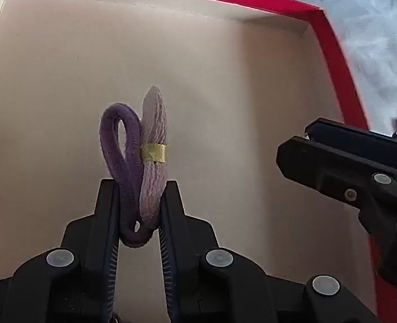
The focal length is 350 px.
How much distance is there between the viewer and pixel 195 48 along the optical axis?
0.20 metres

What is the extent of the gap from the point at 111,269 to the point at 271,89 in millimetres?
154

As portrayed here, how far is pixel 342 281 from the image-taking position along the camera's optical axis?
17.2 cm

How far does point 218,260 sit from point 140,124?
58 mm

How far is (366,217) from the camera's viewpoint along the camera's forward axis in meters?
0.12

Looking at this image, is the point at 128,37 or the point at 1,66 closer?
the point at 1,66

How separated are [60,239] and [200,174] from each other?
0.237 ft

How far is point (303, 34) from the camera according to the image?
0.23 metres

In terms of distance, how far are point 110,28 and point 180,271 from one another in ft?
0.48

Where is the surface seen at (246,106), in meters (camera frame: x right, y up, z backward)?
(0.027, 0.030, -0.193)

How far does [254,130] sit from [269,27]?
0.08 meters

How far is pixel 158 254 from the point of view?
0.492ft

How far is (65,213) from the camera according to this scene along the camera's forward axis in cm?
14.1

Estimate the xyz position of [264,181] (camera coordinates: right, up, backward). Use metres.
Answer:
(0.034, -0.011, -0.180)

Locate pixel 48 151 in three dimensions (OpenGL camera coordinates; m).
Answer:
(-0.067, 0.003, -0.148)

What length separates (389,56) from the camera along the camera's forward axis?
9.98 inches

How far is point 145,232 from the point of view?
10.9 cm

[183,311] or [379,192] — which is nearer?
[183,311]

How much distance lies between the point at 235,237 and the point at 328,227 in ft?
0.19

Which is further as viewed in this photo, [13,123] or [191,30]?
[191,30]

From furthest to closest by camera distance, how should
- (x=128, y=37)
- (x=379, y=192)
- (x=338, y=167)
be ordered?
(x=128, y=37) → (x=338, y=167) → (x=379, y=192)

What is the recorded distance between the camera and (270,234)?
171 mm

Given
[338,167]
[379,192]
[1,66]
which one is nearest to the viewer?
[379,192]
